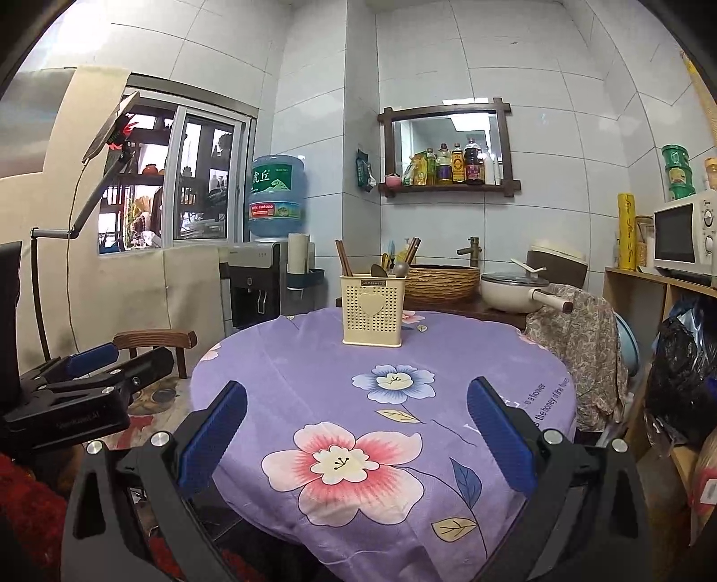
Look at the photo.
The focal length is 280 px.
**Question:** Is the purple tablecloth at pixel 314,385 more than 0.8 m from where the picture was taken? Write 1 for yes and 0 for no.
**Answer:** 0

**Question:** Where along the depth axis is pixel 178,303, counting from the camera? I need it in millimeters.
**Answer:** 1012

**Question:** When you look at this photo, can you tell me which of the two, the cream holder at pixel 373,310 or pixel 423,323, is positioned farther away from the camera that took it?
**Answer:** pixel 423,323

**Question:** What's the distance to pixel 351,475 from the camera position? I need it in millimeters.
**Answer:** 229

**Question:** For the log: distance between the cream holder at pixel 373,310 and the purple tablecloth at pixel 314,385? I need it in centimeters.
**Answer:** 23.0

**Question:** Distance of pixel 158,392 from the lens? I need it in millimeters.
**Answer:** 510

